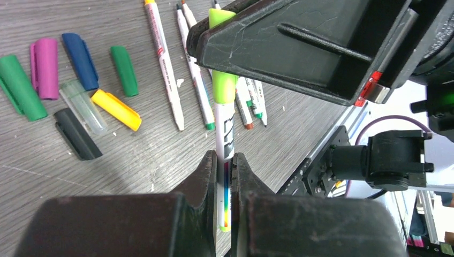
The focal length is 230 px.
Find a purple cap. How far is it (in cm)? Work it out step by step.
Pixel: (43, 48)
Opposite edges: (43, 38), (45, 99)
Span in the image = sqrt((45 - 43)**2 + (99 - 38)**2) = 61 px
Actual span ~ 4.1 cm
Distance = focal length * actual span / span in the image = 230 * 4.1 / 61 = 15.5 cm
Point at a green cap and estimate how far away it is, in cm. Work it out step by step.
Pixel: (120, 55)
Opposite edges: (117, 46), (133, 95)
Span in the image = sqrt((133 - 117)**2 + (95 - 46)**2) = 52 px
Actual span ~ 4.1 cm
Distance = focal length * actual span / span in the image = 230 * 4.1 / 52 = 18.1 cm
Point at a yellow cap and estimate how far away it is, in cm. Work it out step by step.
Pixel: (104, 99)
Opposite edges: (95, 93), (139, 124)
Span in the image = sqrt((139 - 95)**2 + (124 - 93)**2) = 54 px
Actual span ~ 4.0 cm
Distance = focal length * actual span / span in the image = 230 * 4.0 / 54 = 17.0 cm
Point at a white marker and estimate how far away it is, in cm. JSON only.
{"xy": [171, 81], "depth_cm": 21.9}
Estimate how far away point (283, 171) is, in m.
0.346
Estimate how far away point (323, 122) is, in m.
0.445
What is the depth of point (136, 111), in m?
0.204
